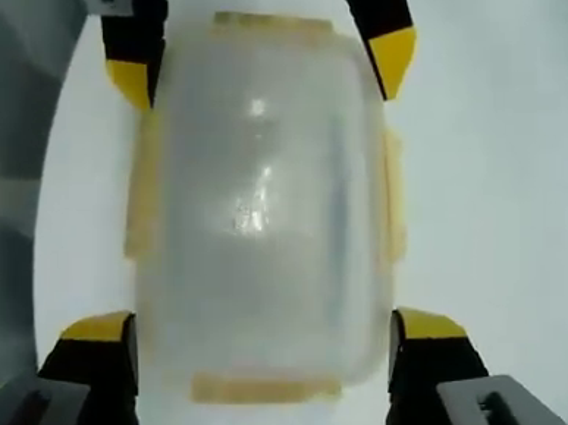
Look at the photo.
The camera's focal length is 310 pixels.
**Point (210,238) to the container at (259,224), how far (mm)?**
It comes to 28mm.

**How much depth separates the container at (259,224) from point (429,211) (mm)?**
The gap is 39mm.

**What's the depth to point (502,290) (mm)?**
Its depth is about 218mm.

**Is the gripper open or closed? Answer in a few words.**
It is open.

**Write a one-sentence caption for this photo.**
A translucent rectangular container with tan tabs on its sides sits among black and yellow gripper fingers above a white surface.

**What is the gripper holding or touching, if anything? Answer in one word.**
Container

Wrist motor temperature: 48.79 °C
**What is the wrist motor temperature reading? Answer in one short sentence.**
The wrist motor temperature is 48.79 °C.

